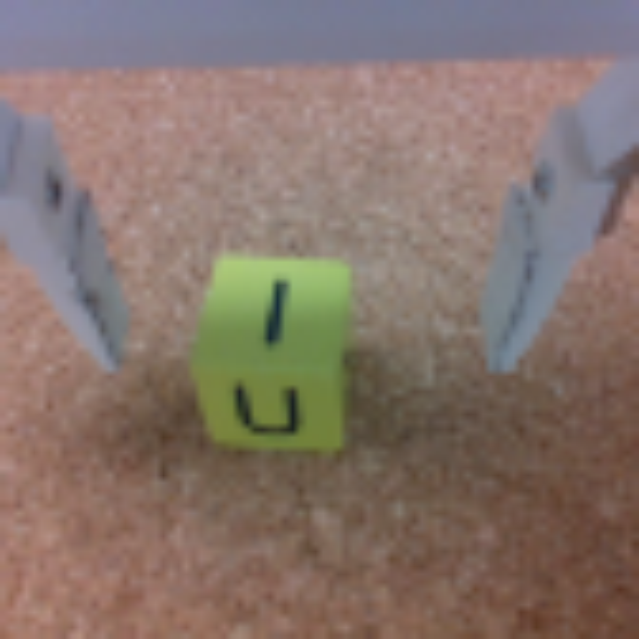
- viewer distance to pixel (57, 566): 184 mm
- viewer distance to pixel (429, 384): 214 mm
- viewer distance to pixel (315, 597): 178 mm
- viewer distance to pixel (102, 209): 261 mm
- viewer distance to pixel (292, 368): 177 mm
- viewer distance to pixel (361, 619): 175 mm
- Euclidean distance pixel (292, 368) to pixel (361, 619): 56 mm
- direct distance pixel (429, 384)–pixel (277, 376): 53 mm
